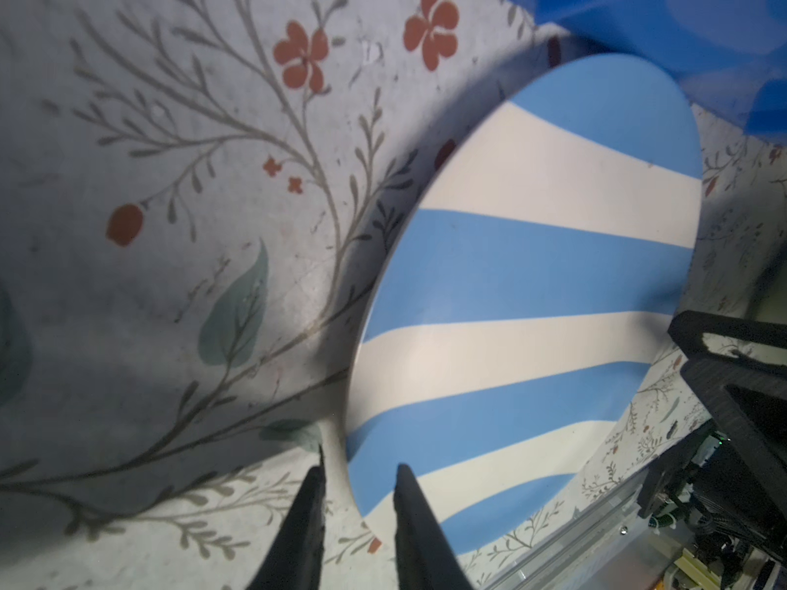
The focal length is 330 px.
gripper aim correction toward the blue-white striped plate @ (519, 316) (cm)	6 to the right, then 3 up
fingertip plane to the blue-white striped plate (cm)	5
